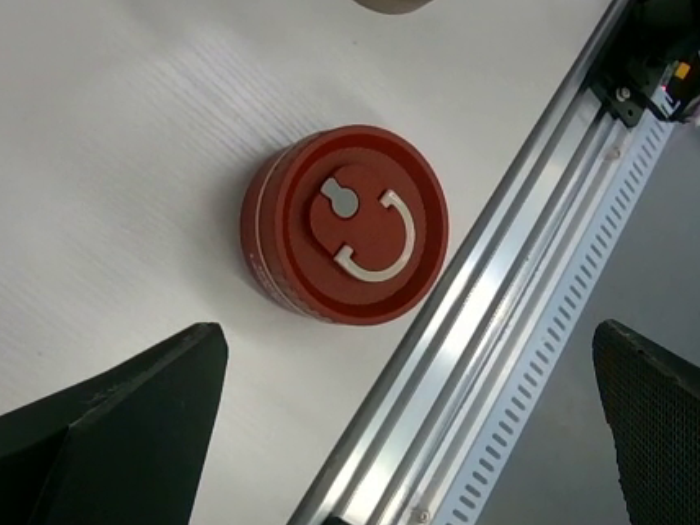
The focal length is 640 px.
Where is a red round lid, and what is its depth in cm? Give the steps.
Location: (360, 205)
Endpoints: (361, 126), (361, 324)
Size in the image = 324 - 126 = 198 px
True size ≈ 11.2 cm
Distance = focal length · true size / size in the image = 640 · 11.2 / 198 = 36.2 cm
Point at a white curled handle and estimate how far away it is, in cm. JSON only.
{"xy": [345, 255], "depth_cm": 35.9}
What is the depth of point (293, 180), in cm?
34.3
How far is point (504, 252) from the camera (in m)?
0.506
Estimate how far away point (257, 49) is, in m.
0.395
